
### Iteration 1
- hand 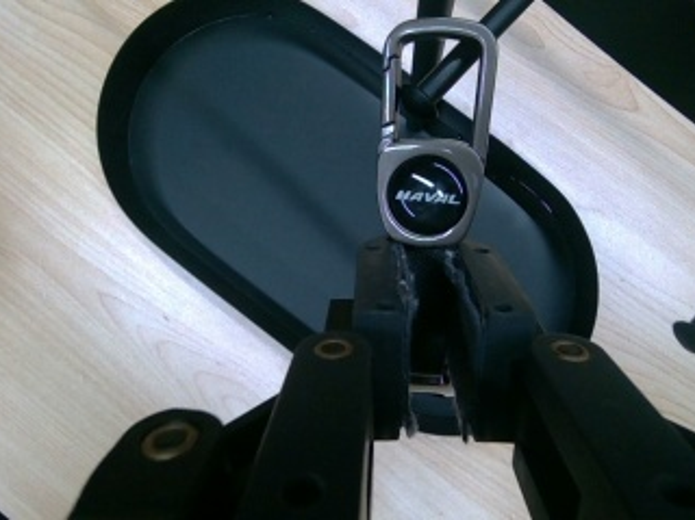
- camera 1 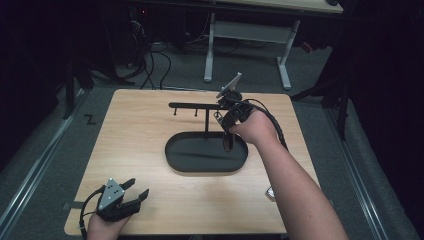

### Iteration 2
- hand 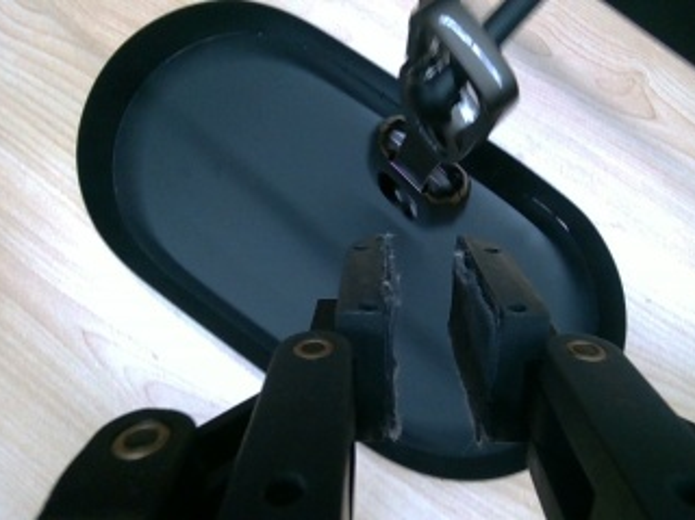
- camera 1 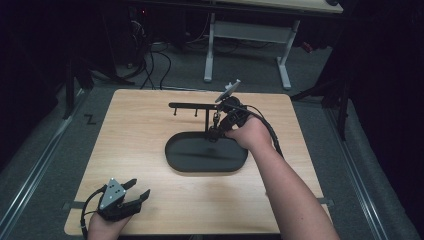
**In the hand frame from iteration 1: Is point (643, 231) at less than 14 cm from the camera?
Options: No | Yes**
No

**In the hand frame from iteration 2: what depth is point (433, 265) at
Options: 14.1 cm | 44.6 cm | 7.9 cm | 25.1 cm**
25.1 cm

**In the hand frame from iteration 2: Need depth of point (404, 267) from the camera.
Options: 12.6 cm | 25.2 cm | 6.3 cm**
25.2 cm

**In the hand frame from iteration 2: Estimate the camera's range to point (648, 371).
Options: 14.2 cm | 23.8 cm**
23.8 cm

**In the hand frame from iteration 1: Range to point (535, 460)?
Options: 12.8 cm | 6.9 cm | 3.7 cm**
6.9 cm

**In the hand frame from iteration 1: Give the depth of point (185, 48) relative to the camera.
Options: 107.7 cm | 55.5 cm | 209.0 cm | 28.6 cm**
28.6 cm

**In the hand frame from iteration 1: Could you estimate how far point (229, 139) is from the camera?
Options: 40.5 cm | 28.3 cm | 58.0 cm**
28.3 cm

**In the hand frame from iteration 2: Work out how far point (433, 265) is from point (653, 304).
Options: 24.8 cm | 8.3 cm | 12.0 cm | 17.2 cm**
12.0 cm

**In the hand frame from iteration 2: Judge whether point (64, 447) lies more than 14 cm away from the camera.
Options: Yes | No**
Yes

